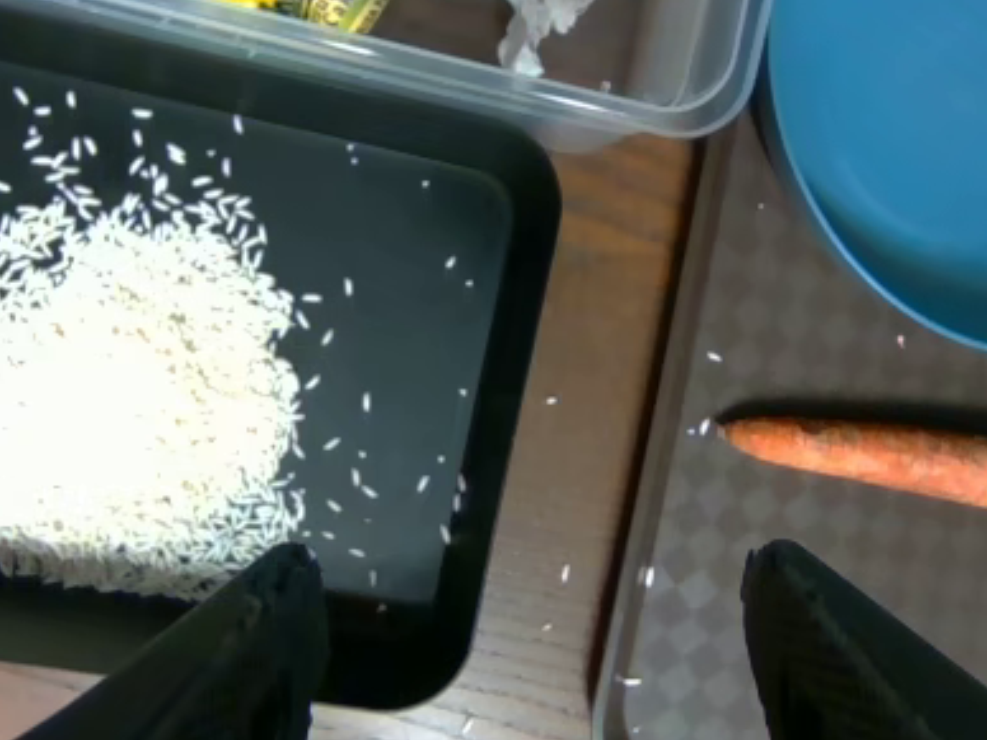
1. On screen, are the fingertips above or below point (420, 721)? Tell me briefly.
The fingertips appear above point (420, 721) in the photo.
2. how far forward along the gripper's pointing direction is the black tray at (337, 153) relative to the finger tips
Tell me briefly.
21.0 cm along the approach axis.
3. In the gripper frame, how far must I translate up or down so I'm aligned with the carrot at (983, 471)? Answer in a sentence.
The gripper should go 11.6 cm down.
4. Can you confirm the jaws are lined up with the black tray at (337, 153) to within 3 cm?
No
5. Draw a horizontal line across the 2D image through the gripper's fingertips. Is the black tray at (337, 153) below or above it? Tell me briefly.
The black tray at (337, 153) appears above the gripper's fingertips in the 2D image.
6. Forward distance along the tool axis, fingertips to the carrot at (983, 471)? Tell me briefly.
Around 16.8 cm to go.
